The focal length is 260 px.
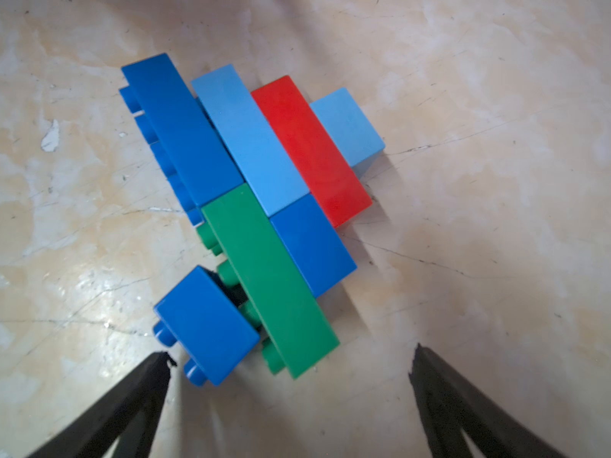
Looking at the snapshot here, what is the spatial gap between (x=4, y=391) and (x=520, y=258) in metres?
0.241

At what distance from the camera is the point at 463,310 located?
0.434 ft

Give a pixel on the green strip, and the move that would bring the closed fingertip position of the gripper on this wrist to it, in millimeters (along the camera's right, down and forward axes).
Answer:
[267,277], offset (-7, -33, -4)

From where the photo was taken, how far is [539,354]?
0.133m

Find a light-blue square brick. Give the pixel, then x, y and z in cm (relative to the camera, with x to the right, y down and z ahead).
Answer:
[349, 127], at (1.9, -4.1, 11.3)

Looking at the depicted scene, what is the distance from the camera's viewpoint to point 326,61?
0.157m

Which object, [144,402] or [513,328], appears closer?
[144,402]

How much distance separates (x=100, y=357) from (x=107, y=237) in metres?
0.048

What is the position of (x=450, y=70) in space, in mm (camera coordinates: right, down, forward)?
(92, -95, 170)

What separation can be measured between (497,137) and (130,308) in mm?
216

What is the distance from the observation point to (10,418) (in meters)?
0.092

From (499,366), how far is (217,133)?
0.530ft

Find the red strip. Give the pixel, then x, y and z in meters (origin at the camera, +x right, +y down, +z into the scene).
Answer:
(309, 150), at (0.001, -0.030, 0.106)

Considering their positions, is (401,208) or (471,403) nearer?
(471,403)

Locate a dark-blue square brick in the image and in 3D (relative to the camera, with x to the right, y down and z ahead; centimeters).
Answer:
[311,246], at (0.2, 0.6, 9.7)

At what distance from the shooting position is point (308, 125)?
108 millimetres

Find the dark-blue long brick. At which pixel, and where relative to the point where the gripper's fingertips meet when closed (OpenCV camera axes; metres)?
(180, 130), offset (-0.043, -0.086, 0.002)

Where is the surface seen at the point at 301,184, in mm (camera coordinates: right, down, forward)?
(-2, -16, 101)

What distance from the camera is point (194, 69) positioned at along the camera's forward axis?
0.141 meters

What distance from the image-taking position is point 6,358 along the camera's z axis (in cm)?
9.6

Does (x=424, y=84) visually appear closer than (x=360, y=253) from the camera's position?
No

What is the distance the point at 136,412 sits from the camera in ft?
0.250
